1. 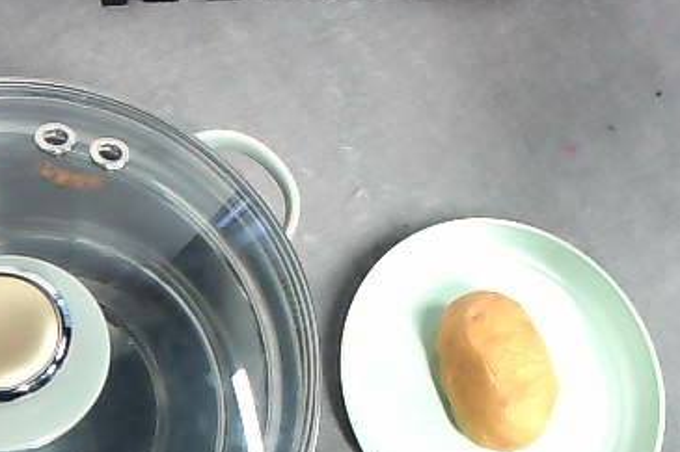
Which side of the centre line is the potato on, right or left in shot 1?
right

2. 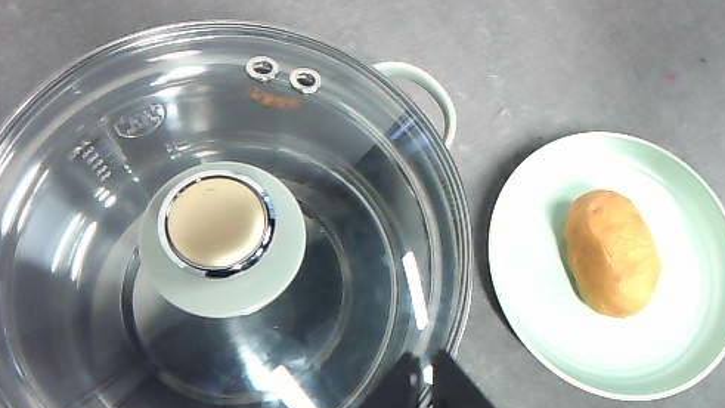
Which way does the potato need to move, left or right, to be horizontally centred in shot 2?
left

